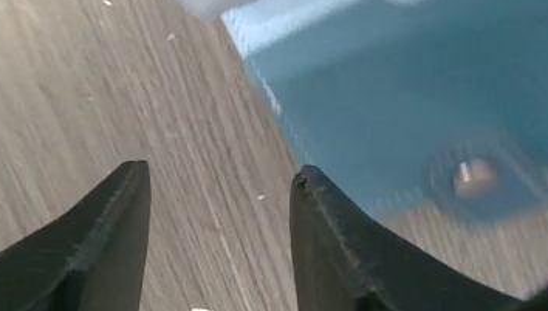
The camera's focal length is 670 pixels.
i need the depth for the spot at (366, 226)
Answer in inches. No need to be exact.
4
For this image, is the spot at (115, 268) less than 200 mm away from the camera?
yes
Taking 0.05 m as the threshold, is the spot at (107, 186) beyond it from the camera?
yes
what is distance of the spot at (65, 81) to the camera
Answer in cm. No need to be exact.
22
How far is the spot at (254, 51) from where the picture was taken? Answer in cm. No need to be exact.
17
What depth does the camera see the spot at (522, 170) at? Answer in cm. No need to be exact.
17
